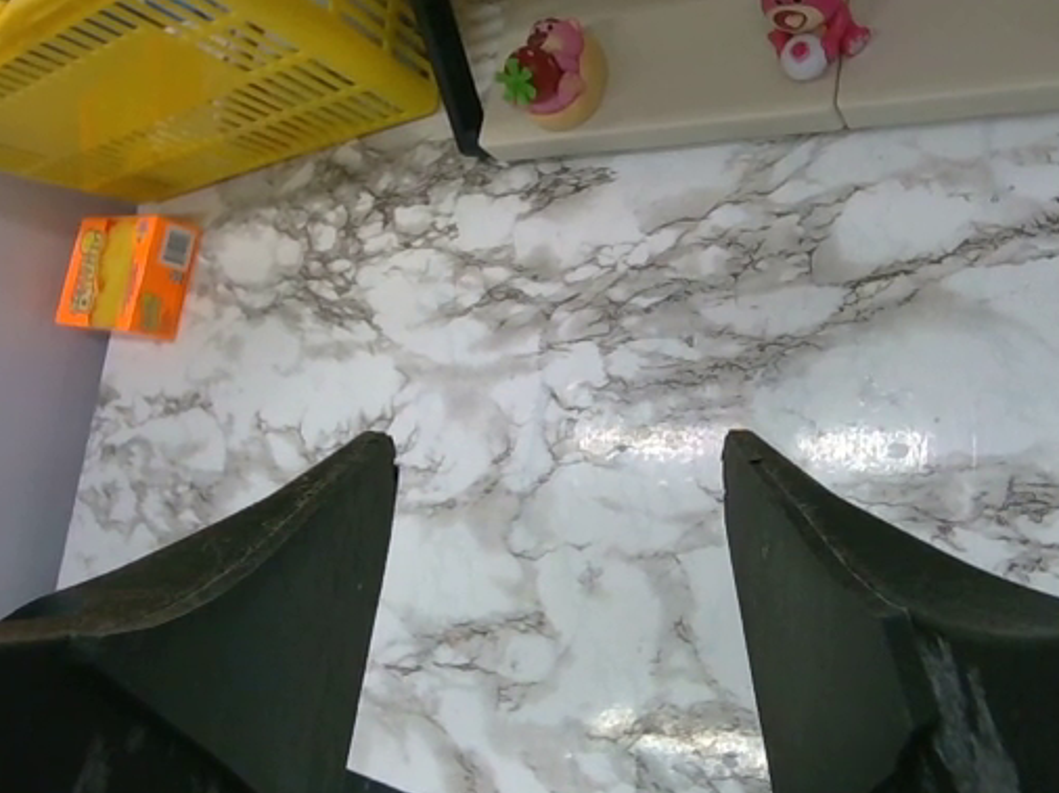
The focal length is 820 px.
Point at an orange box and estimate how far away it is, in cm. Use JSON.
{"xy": [130, 270], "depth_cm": 70.1}
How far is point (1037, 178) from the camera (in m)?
0.375
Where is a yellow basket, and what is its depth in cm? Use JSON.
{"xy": [126, 82], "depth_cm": 53.7}
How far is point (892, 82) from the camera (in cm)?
39.4
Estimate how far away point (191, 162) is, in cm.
68.2
